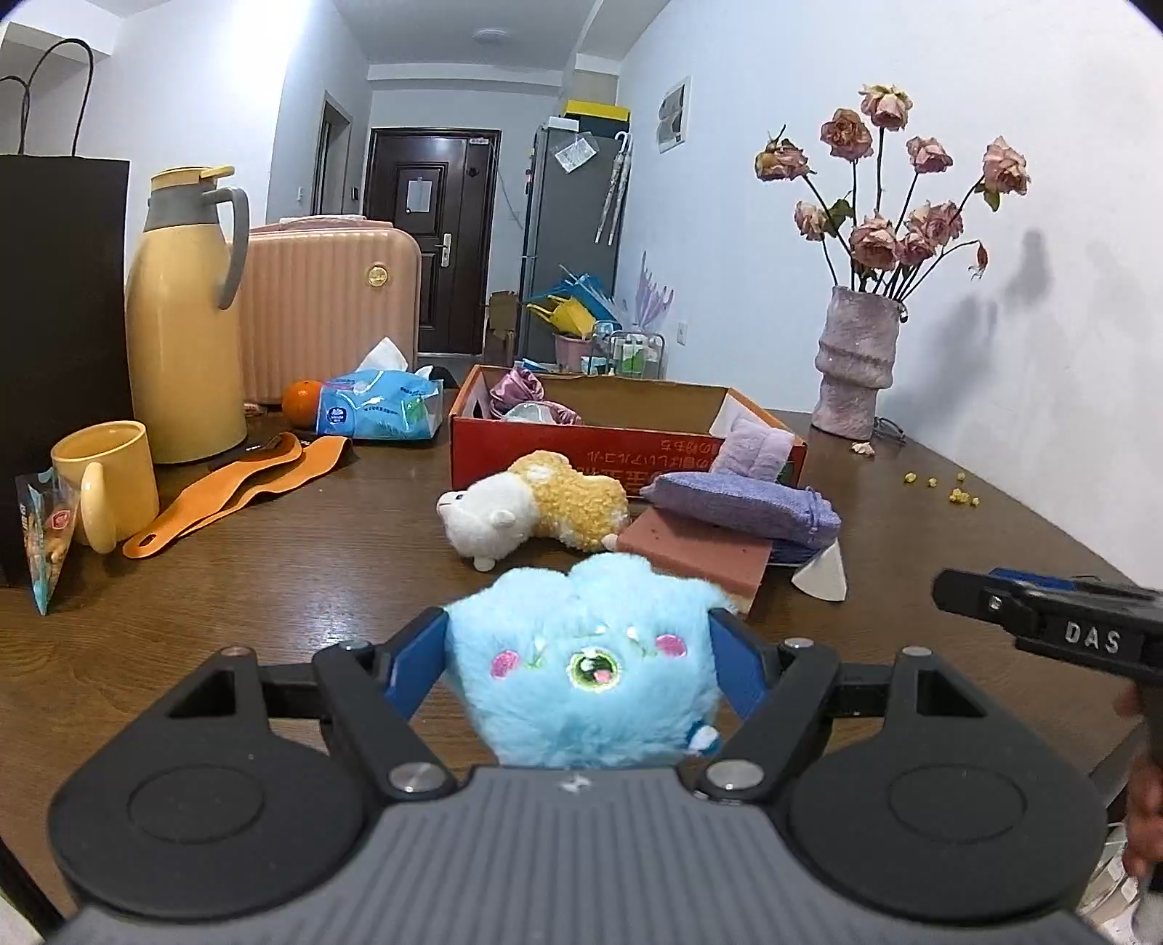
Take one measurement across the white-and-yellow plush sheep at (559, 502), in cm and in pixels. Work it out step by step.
True size ≈ 13.1 cm
Edge pixels: (443, 522), (625, 492)
Size in the image = √((625 - 443)² + (522 - 492)²) = 184 px
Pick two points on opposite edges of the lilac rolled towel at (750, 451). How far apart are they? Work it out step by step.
True size ≈ 5.3 cm
Edge pixels: (724, 441), (785, 465)
Size in the image = √((785 - 724)² + (465 - 441)²) = 66 px
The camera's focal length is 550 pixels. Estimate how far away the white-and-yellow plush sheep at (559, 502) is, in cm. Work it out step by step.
Distance from the camera = focal length · true size / size in the image = 550 · 13.1 / 184 = 39.2 cm
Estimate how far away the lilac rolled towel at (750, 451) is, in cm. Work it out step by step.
Distance from the camera = focal length · true size / size in the image = 550 · 5.3 / 66 = 44.2 cm
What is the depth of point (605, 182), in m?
2.903
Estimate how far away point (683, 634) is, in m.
0.134
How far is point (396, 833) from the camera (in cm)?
4.7
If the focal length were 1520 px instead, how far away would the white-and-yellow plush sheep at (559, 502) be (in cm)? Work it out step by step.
Distance from the camera = focal length · true size / size in the image = 1520 · 13.1 / 184 = 108.2 cm
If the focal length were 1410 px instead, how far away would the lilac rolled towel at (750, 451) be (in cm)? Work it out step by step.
Distance from the camera = focal length · true size / size in the image = 1410 · 5.3 / 66 = 113.2 cm
